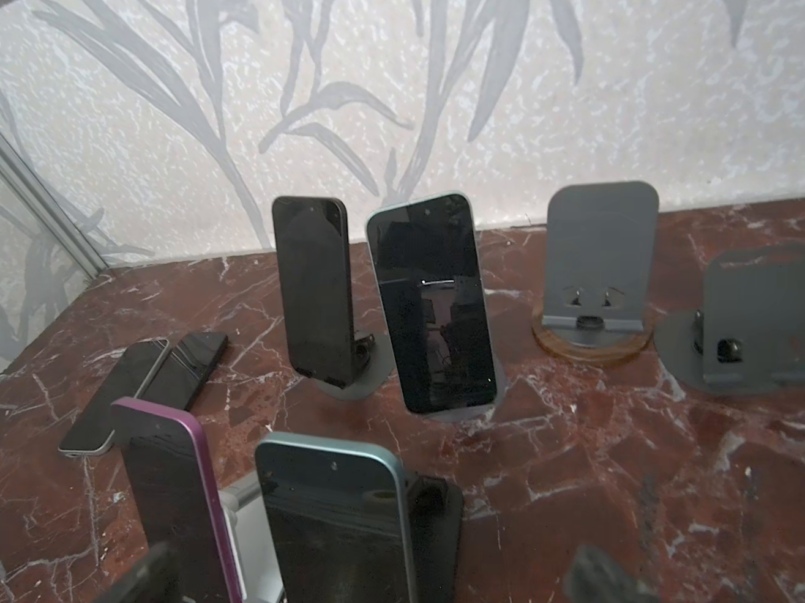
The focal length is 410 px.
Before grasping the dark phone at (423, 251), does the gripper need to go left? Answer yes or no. no
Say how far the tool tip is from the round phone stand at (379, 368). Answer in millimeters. 308 millimetres
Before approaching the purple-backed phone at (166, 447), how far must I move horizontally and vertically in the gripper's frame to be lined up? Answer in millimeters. 108 millimetres left, 69 millimetres down
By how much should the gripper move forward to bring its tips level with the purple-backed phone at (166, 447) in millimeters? 113 millimetres
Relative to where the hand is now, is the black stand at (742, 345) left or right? right
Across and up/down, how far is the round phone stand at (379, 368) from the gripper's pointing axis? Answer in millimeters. 13 millimetres right, 127 millimetres down
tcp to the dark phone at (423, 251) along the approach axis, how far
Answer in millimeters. 208 millimetres
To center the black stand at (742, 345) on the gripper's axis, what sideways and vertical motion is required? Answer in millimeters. 247 millimetres right, 44 millimetres down
